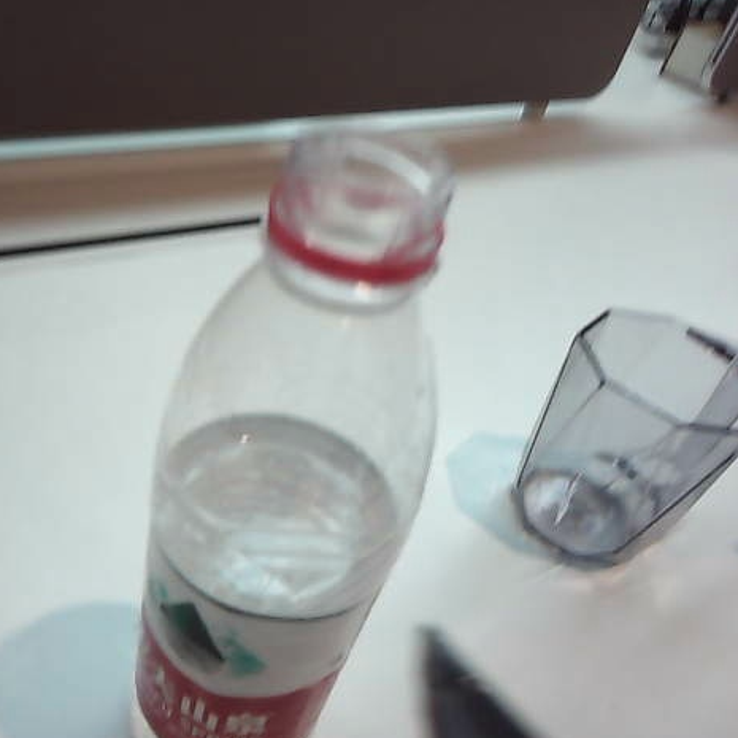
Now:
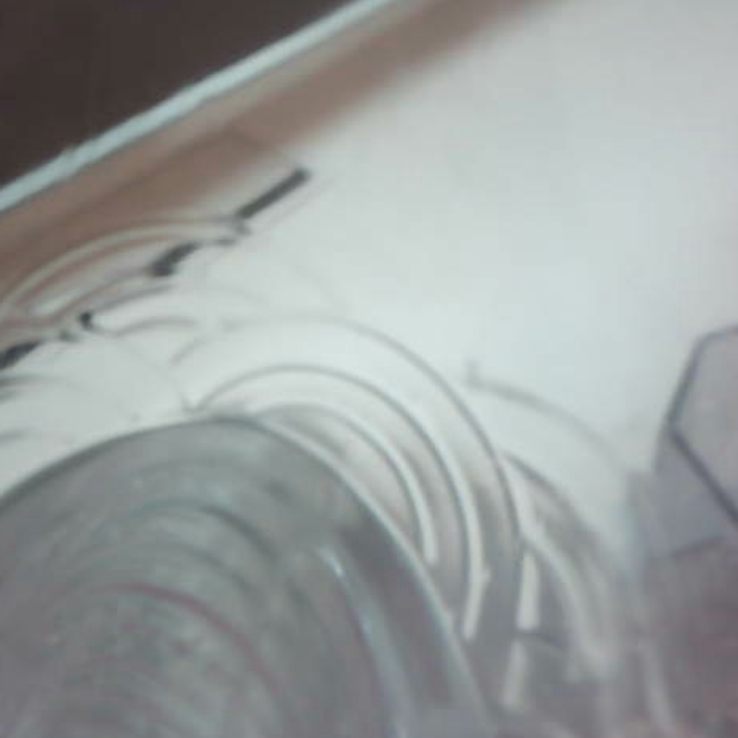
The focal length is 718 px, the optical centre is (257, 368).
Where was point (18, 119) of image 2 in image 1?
[187, 85]
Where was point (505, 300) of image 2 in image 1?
[486, 319]
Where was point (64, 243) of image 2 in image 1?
[186, 181]
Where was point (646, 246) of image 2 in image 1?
[585, 322]
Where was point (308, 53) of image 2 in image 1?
[392, 129]
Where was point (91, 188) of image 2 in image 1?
[212, 154]
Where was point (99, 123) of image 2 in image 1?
[235, 112]
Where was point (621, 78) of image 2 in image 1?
[603, 226]
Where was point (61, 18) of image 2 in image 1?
[248, 30]
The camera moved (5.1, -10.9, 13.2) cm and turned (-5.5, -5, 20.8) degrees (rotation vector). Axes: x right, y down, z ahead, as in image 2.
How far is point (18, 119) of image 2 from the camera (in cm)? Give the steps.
In image 1: (187, 85)
Lens distortion: small
Without the rotation = (187, 85) rotated by (5.5, 5, -20.8) degrees = (136, 41)
Parallax in x = 136 - 18 = 118 px
Pixels from centre = 136 - 257 = -121 px
Depth = (focal length * move right - pixels from centre * move ahead) / parallax = (718 * 5.1 - (-121) * 13.2) / 118 = (3661.8 - (-1597.2)) / 118 = 5259 / 118 = 44.6 cm
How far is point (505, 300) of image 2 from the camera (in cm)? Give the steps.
In image 1: (486, 319)
Lens distortion: small
Without the rotation = (486, 319) rotated by (5.5, 5, -20.8) degrees = (513, 154)
Parallax in y = 154 - 300 = -146 px
Pixels from centre = 154 - 368 = -214 px
Depth = (focal length * move down - pixels from centre * move ahead) / parallax = (718 * (-10.9) - (-214) * 13.2) / (-146) = (-7826.2 - (-2824.8)) / (-146) = -5001.4 / (-146) = 34.3 cm
